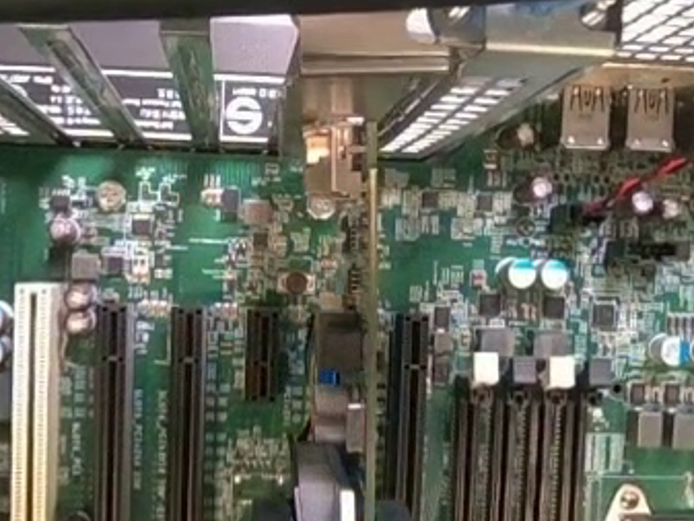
The distance from the motherboard at <209, 219> to point <161, 231> is 1.4 cm.
The camera is separated from the motherboard at <209, 219> by 22.6 cm.
The range from the camera to point <423, 272> is 23.3 cm.
